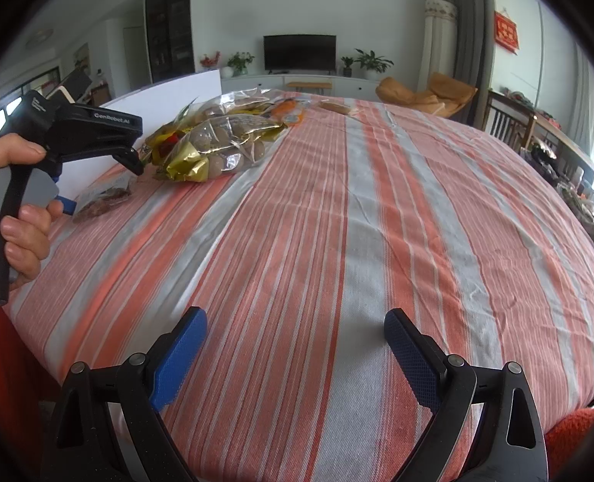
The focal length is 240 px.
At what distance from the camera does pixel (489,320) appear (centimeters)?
11.2

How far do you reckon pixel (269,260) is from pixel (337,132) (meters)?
0.265

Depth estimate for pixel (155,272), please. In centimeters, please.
14.1

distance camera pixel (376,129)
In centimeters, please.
35.7

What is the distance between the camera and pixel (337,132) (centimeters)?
33.1

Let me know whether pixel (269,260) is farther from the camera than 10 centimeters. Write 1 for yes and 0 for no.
1

